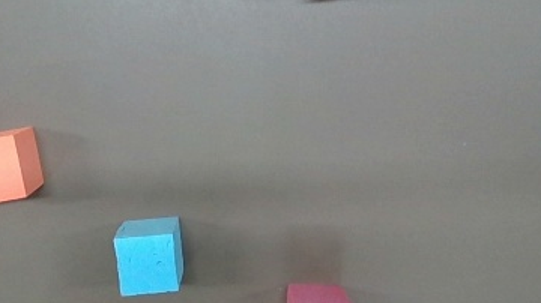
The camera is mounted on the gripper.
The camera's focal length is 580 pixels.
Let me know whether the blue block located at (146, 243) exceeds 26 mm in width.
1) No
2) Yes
2
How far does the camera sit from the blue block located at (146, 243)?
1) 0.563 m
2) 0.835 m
1
